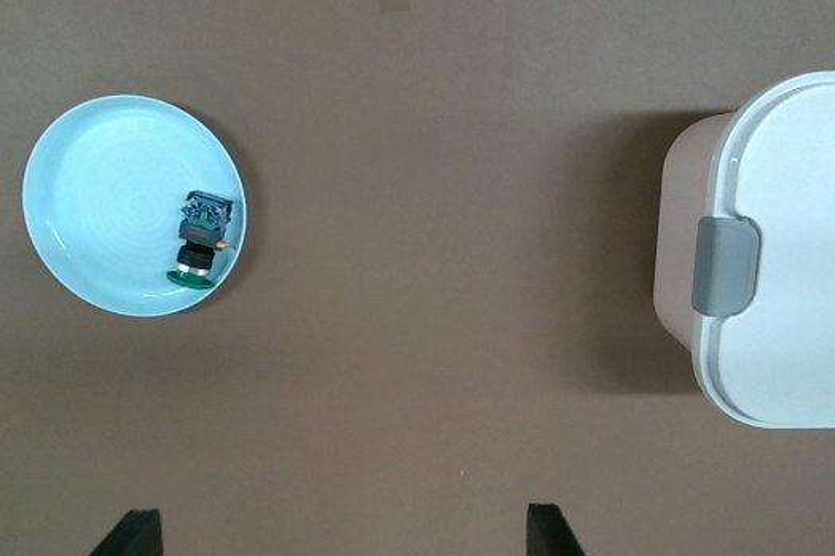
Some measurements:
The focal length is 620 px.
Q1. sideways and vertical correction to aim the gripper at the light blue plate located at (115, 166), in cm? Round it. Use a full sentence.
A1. Lining up the fingers on the light blue plate means moving them 22 centimetres to the left and 13 centimetres up.

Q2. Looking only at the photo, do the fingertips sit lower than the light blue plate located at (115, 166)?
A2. Yes.

